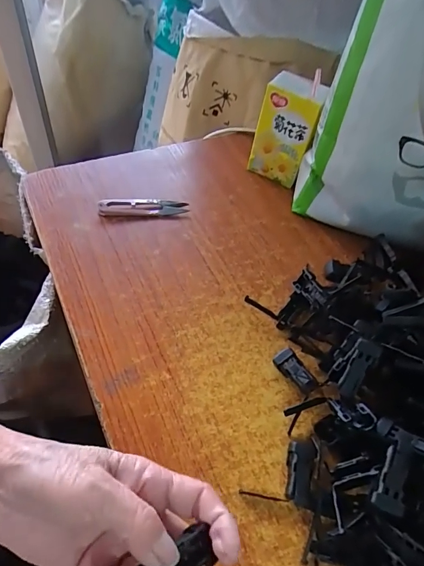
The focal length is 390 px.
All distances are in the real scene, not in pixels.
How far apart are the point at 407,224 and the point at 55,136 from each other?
1.14 m

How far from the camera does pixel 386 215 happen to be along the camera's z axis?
0.42 m

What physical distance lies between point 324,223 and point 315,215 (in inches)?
0.57

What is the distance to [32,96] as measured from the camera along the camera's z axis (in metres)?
1.19

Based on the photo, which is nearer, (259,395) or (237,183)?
(259,395)

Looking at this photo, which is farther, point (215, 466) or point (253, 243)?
point (253, 243)

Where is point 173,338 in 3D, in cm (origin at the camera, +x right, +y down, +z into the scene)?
(-3.7, 5.3, 36.4)

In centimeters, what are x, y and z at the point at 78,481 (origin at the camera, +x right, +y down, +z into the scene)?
(-6.8, 10.1, 18.6)

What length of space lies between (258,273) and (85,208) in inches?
8.36

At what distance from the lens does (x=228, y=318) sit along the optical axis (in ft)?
1.27

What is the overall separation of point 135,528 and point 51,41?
46.84 inches

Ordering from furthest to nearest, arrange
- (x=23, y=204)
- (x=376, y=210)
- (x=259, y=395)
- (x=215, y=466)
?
(x=23, y=204), (x=376, y=210), (x=259, y=395), (x=215, y=466)

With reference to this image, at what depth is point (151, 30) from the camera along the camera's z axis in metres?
1.08

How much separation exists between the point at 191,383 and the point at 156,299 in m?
0.10

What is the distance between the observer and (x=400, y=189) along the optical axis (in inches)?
15.31

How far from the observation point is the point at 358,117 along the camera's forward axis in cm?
37.3

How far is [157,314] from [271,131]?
262 mm

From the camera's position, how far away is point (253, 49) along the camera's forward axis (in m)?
0.61

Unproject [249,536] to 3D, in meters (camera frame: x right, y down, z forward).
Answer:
(0.027, 0.185, 0.270)

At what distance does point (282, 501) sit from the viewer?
0.29 m

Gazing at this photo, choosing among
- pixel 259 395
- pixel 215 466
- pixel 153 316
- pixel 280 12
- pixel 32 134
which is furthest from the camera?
pixel 32 134

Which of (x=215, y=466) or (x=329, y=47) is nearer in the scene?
(x=215, y=466)

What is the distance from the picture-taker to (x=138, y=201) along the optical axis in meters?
0.46
